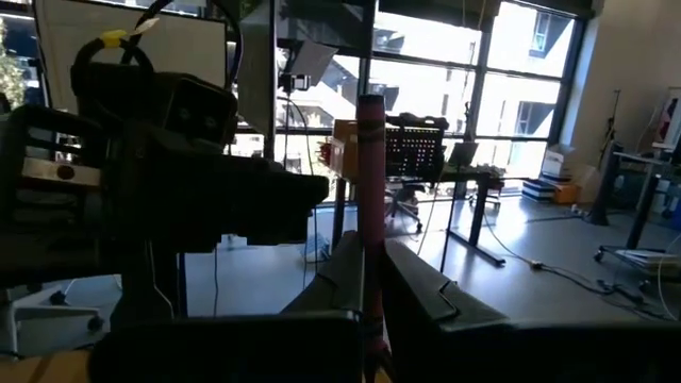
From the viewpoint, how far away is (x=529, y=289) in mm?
2652

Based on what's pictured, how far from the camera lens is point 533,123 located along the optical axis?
16.540 ft

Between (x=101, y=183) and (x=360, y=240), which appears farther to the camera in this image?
(x=101, y=183)

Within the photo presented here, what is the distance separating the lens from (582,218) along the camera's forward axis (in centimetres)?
438.1

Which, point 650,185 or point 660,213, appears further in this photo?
point 660,213

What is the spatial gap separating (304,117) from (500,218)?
262.3 centimetres

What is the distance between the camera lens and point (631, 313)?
8.037 ft

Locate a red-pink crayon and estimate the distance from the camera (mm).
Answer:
(369, 192), 100 mm

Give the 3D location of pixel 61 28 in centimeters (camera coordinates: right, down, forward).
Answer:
(-194.3, -111.5, 233.2)

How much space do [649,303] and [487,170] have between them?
1.513 meters

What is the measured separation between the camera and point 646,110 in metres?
4.955

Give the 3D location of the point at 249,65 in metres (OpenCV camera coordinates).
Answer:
(-0.317, -0.415, 1.132)

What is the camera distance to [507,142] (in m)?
4.980

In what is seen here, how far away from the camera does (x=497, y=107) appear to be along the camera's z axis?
476.2cm

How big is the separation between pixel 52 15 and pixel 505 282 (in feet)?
12.412

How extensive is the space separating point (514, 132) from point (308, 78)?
10.932 ft

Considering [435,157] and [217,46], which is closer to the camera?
[435,157]

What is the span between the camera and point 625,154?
3.674 m
